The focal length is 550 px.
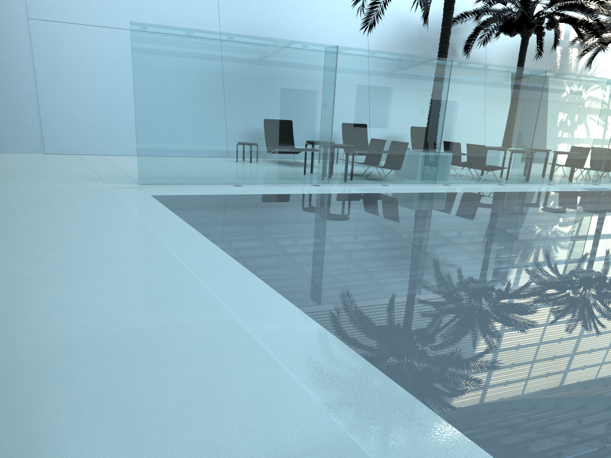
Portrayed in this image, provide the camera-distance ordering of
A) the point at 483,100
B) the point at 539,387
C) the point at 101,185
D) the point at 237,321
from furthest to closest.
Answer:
the point at 483,100 > the point at 101,185 > the point at 237,321 > the point at 539,387

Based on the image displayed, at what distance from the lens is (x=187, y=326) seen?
3.75 meters

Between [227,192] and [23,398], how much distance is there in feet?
25.7

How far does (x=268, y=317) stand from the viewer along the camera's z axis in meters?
4.08

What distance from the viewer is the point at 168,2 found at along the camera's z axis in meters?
16.7

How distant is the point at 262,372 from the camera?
3105 mm

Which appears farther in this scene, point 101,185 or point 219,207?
point 101,185

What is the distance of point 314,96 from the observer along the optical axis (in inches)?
460

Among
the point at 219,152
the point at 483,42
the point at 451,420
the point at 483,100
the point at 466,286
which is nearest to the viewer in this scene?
the point at 451,420

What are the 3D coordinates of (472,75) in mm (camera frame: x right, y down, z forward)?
(3738, -3370, 13231)

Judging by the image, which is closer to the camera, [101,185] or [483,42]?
[101,185]

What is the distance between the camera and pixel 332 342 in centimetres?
370

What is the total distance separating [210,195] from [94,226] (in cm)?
336

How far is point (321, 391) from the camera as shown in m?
2.95

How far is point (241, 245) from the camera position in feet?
21.0

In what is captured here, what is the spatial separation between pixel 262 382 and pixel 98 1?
15.5 meters

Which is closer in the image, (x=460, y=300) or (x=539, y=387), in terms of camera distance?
(x=539, y=387)

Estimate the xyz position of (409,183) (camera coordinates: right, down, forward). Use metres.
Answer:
(2.37, -1.02, 13.09)

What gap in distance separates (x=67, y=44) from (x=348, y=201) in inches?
382

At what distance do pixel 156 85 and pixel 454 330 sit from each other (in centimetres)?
798

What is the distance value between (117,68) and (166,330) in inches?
550

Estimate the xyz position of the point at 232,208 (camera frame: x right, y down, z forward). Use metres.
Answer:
(-1.13, -0.30, 8.79)

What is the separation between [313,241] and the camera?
268 inches
